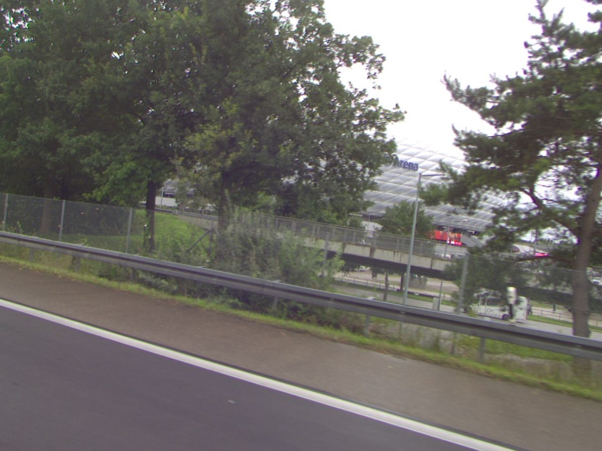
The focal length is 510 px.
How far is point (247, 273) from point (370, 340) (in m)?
3.59

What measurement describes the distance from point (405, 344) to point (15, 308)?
6.91 m

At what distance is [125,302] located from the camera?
381 inches

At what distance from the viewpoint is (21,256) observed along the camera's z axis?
14.4 metres

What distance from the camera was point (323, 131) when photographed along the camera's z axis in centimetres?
1379

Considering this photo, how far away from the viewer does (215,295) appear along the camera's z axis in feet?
37.9

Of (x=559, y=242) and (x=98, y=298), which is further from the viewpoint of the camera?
(x=559, y=242)

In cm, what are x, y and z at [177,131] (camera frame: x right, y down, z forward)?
(-381, -279, 1543)

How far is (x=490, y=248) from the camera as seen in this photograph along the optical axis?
12550 mm

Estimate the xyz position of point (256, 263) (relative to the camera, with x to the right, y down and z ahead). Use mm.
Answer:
(-962, 780, 10789)

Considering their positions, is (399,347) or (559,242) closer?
(399,347)

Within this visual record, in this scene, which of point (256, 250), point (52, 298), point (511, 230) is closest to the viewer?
point (52, 298)

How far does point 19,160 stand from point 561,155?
57.6ft

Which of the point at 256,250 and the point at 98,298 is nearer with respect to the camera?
the point at 98,298

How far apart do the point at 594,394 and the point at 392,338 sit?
11.0 feet

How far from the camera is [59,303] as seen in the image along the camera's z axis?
8466 mm

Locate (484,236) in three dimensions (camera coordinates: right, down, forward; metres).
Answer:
(4.20, 0.25, 12.49)

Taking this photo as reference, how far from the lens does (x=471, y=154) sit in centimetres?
1286

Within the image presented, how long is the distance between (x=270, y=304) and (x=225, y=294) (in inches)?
51.8

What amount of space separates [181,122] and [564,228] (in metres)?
11.5

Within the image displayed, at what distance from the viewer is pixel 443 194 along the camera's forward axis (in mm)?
14948

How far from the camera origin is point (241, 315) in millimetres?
10095

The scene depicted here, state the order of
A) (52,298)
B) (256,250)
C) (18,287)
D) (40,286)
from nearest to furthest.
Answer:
(52,298)
(18,287)
(40,286)
(256,250)
